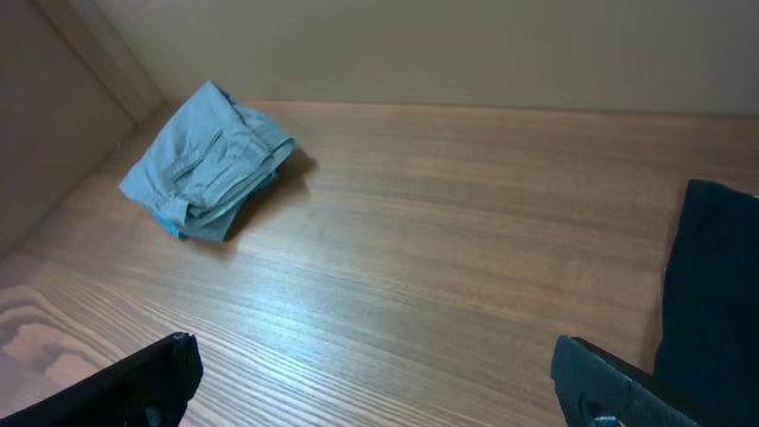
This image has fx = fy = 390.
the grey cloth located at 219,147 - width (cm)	23.8
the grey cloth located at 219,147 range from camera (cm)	65.9
